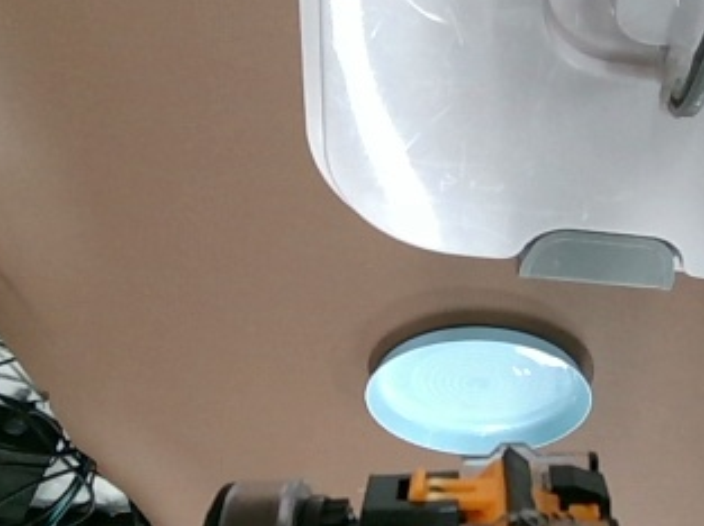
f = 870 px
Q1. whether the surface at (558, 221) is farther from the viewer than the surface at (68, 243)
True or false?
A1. false

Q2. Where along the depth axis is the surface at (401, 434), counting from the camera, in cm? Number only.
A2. 75.1

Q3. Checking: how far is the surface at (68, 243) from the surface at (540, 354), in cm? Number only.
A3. 34.1

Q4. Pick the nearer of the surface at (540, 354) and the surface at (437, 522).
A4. surface at (437, 522)

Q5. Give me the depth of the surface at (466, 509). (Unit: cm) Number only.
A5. 13.9

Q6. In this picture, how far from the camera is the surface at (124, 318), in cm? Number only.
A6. 68.0

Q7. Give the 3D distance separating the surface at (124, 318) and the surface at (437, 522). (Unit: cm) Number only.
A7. 57.5

